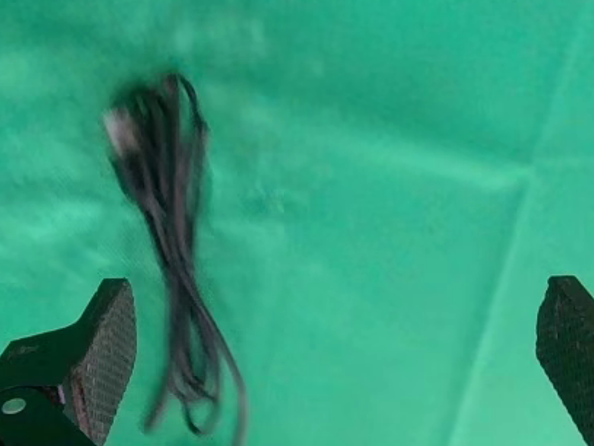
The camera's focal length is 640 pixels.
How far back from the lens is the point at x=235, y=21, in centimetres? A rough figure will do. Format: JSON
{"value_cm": 25}

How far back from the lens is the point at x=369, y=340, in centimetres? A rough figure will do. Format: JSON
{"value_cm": 30}

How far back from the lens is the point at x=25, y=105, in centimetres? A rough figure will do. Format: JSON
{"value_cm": 24}

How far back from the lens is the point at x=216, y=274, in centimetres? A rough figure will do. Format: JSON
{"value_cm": 27}

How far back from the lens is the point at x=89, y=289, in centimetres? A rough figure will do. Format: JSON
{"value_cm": 26}

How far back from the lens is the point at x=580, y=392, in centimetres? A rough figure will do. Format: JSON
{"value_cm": 13}

